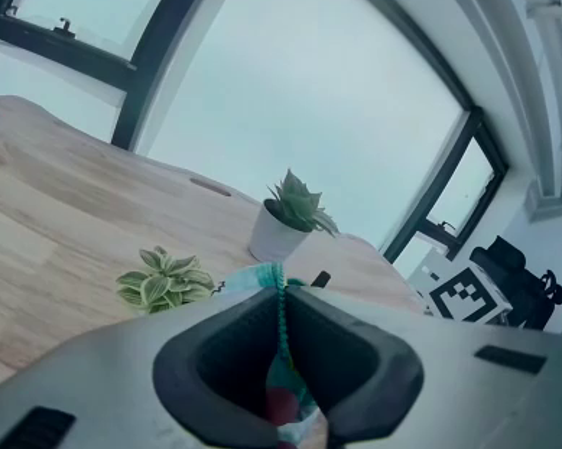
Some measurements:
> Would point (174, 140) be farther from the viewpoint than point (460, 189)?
No
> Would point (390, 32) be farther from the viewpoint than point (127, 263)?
Yes
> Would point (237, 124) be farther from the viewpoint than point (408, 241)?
No
